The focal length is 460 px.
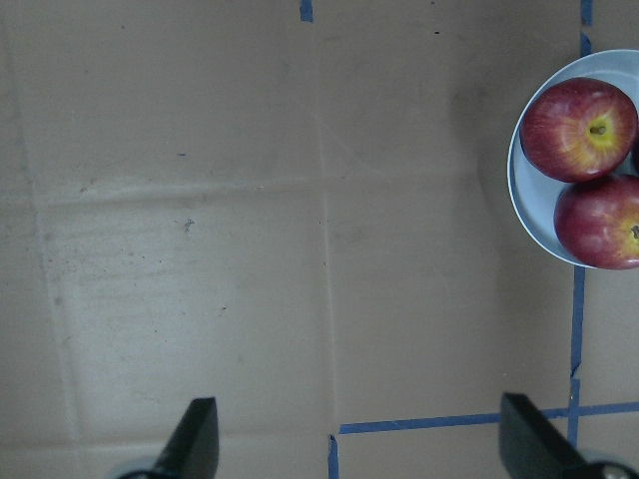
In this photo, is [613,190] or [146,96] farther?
[146,96]

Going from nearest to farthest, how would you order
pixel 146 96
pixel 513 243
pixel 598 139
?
pixel 598 139, pixel 146 96, pixel 513 243

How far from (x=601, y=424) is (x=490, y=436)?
0.368ft

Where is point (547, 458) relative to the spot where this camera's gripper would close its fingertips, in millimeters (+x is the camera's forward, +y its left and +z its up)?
(-47, -43, 4)

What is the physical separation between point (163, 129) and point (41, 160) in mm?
109

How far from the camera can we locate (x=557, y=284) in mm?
430

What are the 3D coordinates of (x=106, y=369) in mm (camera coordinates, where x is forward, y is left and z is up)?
(432, 200, -120)

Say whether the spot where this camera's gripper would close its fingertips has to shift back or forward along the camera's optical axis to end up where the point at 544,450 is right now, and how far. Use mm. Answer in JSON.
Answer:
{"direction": "back", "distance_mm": 46}

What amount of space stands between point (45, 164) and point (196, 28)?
17.4 centimetres

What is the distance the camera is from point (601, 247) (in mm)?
359

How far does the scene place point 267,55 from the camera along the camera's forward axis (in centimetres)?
38.7

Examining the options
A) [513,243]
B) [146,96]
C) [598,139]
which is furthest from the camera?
[513,243]

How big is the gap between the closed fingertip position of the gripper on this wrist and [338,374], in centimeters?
28.8

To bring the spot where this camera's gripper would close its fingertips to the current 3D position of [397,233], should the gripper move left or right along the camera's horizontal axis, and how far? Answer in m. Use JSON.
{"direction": "right", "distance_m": 0.057}

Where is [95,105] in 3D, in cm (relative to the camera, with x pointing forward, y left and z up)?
(39.0, 19.0, 11.5)

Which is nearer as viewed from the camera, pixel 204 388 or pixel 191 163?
pixel 191 163

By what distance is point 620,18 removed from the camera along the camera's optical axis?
0.389 meters

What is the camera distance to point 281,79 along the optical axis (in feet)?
1.281

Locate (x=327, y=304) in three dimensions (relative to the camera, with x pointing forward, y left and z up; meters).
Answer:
(0.427, -0.007, -0.059)

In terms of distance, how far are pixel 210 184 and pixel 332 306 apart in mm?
156

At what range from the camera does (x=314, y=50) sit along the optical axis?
0.387m

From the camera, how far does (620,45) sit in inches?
15.49

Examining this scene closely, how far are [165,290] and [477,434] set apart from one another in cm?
33.1

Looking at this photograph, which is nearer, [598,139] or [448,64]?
[598,139]

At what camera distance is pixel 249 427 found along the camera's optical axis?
1.465 ft

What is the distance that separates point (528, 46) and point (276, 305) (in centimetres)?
31.4

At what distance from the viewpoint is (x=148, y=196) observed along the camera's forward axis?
40.5cm
